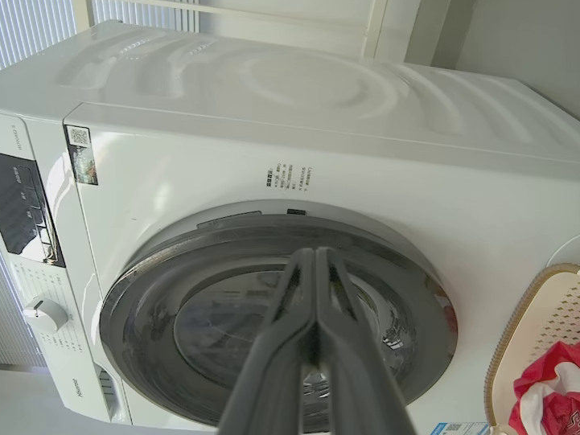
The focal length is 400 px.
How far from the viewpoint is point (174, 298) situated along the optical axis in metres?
0.492

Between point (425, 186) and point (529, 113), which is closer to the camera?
point (425, 186)

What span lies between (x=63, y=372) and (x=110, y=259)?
10.83 inches

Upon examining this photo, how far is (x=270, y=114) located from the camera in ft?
1.641

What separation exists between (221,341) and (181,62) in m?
0.432

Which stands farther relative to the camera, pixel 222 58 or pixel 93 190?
pixel 222 58

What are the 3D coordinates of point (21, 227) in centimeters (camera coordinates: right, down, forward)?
(-32.4, 1.2, 48.3)

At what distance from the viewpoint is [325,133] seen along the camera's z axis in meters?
0.464

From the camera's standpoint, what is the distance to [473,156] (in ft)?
1.508

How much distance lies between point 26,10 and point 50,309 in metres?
1.072

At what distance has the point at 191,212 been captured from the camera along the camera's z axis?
452 millimetres

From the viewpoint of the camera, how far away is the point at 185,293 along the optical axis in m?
0.490

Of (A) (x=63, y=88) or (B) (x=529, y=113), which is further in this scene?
(B) (x=529, y=113)

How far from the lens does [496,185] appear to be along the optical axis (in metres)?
0.437

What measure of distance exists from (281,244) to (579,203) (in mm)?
353

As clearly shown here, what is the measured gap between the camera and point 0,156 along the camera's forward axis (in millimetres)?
435

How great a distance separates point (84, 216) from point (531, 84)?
83.5 cm

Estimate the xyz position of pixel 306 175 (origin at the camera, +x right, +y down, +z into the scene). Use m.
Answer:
(0.018, -0.044, 0.429)

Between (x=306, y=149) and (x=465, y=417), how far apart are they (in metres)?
0.573

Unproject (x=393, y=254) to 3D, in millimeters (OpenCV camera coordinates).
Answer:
(115, 42, 438)

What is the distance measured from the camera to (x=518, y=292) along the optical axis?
518 mm
